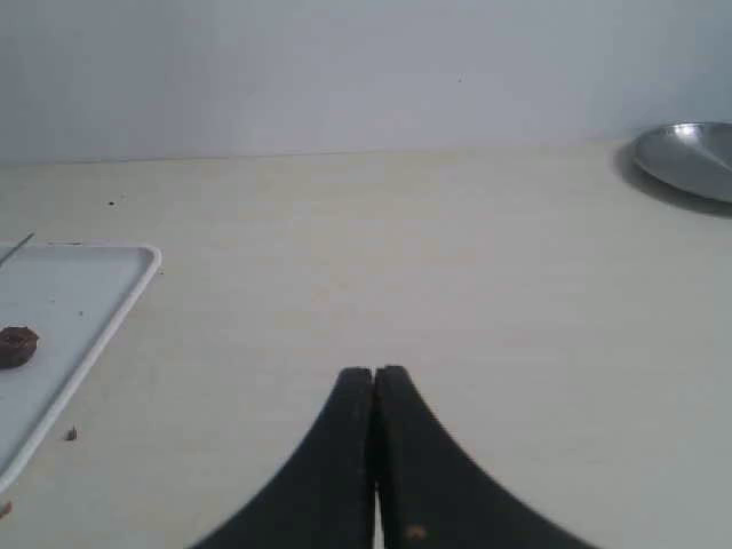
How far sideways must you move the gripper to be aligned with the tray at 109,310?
Looks like 19.7 cm to the left.
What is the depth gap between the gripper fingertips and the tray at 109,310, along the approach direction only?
30.1 cm forward.
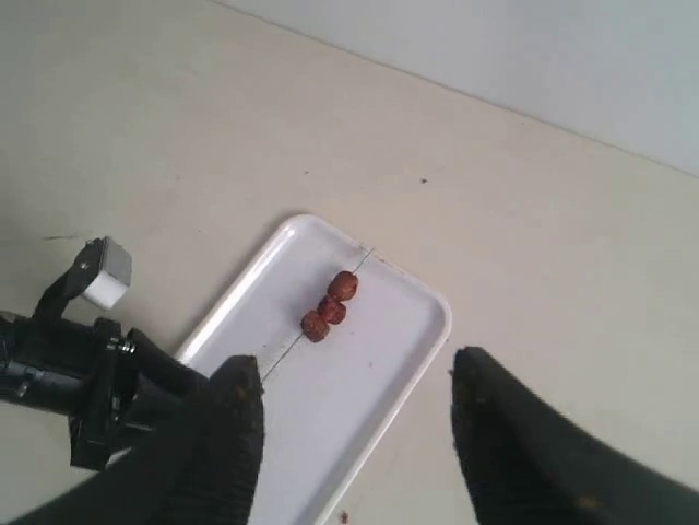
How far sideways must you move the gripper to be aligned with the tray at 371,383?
Looks like 2.3 cm to the right.
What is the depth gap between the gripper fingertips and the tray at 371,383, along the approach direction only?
29.4 cm forward.
